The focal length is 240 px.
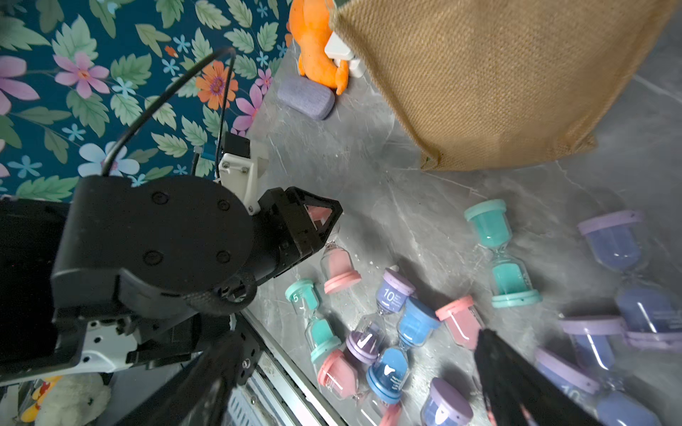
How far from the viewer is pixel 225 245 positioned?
122 millimetres

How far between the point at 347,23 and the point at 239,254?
14.7cm

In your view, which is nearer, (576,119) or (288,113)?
(576,119)

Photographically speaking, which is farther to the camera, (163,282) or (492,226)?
(492,226)

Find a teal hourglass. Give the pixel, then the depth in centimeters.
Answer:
(502, 254), 25.8 centimeters

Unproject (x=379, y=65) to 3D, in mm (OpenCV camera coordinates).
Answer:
(22, -103, 186)

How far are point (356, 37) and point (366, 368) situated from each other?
338mm

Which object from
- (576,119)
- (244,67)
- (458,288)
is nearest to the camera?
(576,119)

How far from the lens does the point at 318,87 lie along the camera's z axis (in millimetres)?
449

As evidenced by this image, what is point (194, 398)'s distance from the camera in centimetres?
7.7

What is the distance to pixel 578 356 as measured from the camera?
20.6cm

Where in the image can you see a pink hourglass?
(338, 265)

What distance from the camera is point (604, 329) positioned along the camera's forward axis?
0.19 metres

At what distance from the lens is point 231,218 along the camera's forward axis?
13.0 cm

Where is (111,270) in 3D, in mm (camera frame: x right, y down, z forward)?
(-94, 23, 93)

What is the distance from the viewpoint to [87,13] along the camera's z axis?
1.314 feet

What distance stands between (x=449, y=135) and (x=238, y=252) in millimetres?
223

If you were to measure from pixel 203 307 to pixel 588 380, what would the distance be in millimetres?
283

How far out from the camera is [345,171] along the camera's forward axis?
41.1 cm
